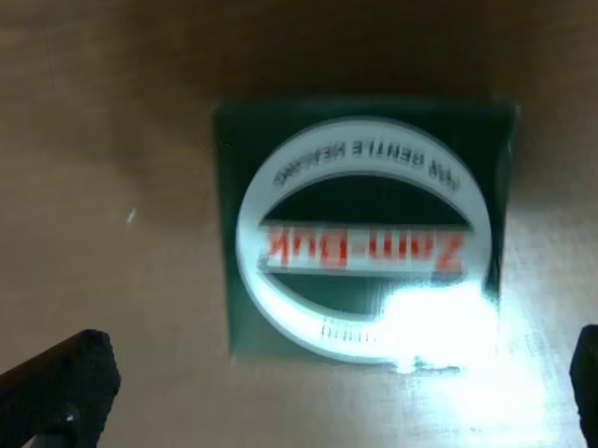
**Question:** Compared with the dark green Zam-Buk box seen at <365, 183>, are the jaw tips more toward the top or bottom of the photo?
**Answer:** bottom

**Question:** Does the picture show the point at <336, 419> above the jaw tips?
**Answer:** no

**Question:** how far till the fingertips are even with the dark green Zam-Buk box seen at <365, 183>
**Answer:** roughly 2.0 cm

